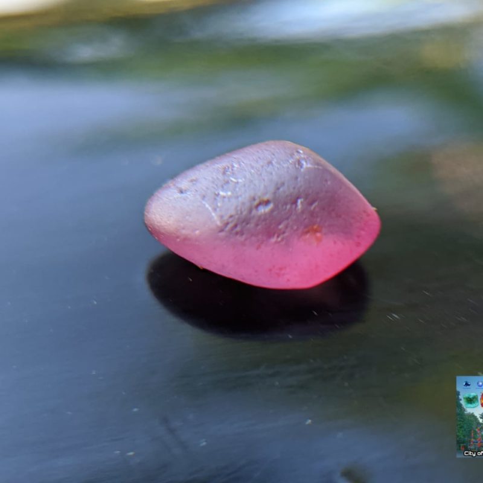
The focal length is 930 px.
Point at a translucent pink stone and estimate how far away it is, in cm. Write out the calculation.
Location: (265, 217)
Opposite edges: (146, 207), (380, 224)
Apparent size = √((380 - 146)² + (224 - 207)²) = 235 px
Physical size ≈ 1.2 cm
Depth = focal length · physical size / apparent size = 930 · 1.2 / 235 = 4.7 cm
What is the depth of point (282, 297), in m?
0.048
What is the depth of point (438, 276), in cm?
4.9
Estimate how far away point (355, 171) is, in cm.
5.8
